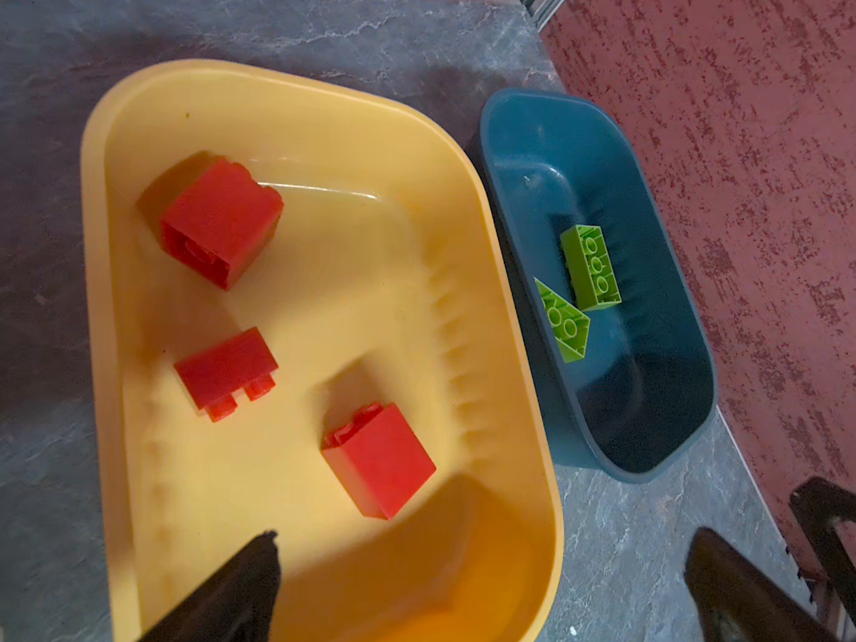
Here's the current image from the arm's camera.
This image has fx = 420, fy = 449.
**With the yellow tub seen at [415, 600] as the goal, is the required motion of the lime green lego seen at [585, 252] to the left or to the right in the image?**
Left

**As seen in the frame, should the lime green lego seen at [585, 252] be carried up or down to reach the yellow tub seen at [415, 600]?**
Down

**Answer farther or closer: relative to the camera, which way must the yellow tub seen at [415, 600] move to reach the lime green lego seen at [585, 252]?**
Farther

